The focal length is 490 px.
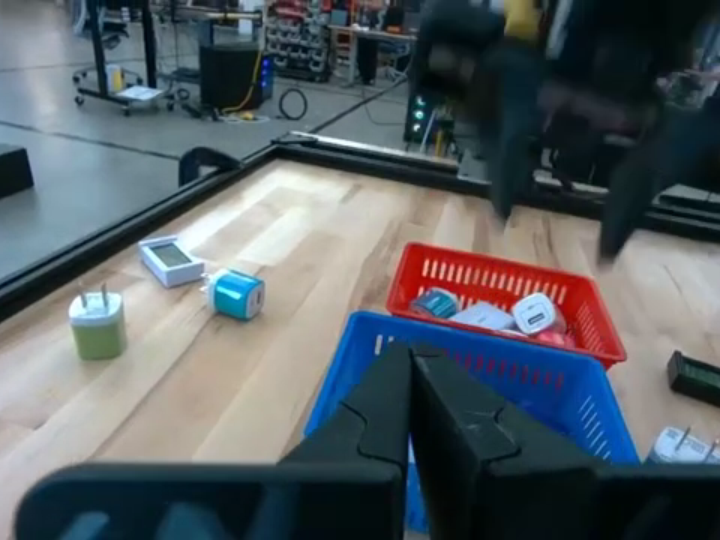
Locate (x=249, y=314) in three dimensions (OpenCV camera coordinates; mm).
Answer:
(-85, 34, 376)

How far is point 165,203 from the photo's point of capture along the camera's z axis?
1.698ft

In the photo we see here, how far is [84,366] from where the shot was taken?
0.314m

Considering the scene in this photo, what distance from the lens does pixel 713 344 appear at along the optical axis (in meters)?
0.427

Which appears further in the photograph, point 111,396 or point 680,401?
point 680,401

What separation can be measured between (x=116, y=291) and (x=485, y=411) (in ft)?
1.275

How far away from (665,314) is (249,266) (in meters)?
0.401

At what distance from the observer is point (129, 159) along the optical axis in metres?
3.087

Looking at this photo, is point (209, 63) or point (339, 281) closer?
point (339, 281)

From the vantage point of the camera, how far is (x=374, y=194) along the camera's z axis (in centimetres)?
66.4

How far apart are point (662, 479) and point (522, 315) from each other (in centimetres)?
34.5

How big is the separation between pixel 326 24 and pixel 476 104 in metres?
5.231

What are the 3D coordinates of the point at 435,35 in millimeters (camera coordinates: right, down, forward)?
(36, -112, 232)

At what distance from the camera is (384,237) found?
0.544 meters

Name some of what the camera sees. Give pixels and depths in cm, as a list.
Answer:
- red tray [435,270]: 40.2 cm

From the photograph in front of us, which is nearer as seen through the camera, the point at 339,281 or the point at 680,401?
the point at 680,401

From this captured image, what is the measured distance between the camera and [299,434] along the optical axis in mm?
287

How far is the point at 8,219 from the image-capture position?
2212 millimetres
